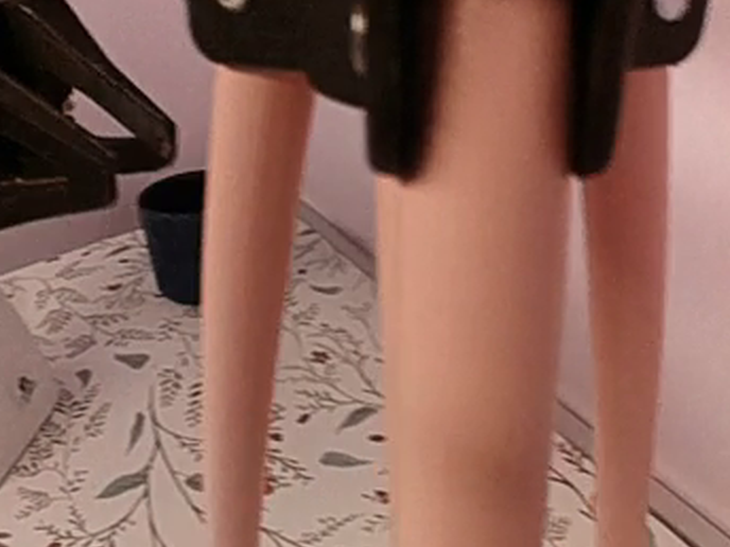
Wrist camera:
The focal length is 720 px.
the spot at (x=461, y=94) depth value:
0.052 m
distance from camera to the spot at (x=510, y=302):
0.054 m
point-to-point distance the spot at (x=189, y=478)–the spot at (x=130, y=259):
0.302 m
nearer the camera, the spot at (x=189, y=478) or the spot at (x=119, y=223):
the spot at (x=189, y=478)
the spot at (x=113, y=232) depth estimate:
0.764 m
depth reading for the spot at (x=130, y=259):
0.662 m
